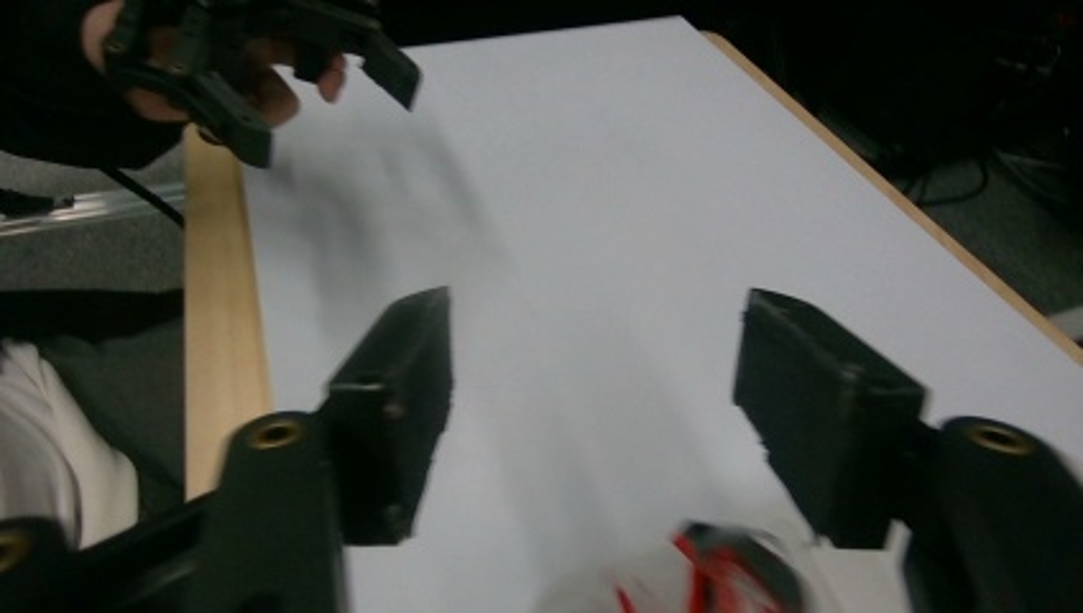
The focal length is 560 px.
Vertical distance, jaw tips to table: 7.8 in
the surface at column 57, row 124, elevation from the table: 2.7 in
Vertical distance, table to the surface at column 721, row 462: 0.0 in
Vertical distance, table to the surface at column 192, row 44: 6.3 in
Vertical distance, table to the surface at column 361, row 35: 5.5 in
